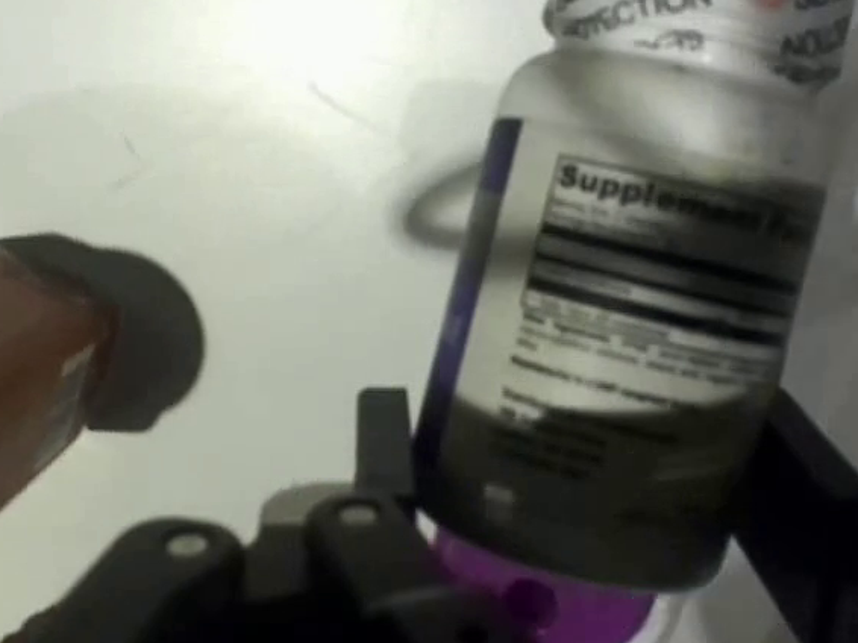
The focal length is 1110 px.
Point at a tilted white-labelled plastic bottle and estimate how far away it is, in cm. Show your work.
Pixel: (638, 267)
Opposite edges: (471, 208), (799, 290)
Size in the image = √((799 - 471)² + (290 - 208)²) = 338 px
Physical size ≈ 4.4 cm
Distance = focal length × physical size / size in the image = 1110 × 4.4 / 338 = 14.4 cm
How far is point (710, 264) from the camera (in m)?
0.136
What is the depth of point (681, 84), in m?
0.137
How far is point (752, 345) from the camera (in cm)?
14.0
